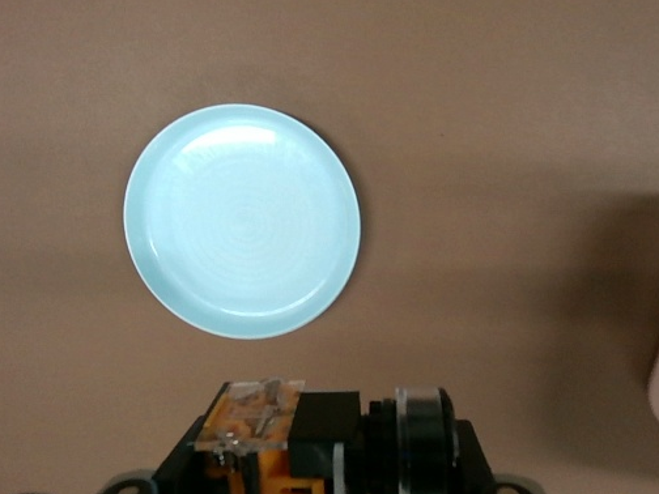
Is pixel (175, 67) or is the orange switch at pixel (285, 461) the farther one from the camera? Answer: pixel (175, 67)
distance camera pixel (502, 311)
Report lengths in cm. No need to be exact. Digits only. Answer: 42
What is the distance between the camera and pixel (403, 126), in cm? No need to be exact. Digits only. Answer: 40
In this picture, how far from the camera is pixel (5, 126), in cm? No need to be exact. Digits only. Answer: 42
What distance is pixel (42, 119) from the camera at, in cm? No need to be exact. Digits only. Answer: 42
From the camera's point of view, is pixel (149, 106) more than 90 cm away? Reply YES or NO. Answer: NO.
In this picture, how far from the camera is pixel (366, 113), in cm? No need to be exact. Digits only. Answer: 40
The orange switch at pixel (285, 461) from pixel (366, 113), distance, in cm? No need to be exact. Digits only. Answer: 32
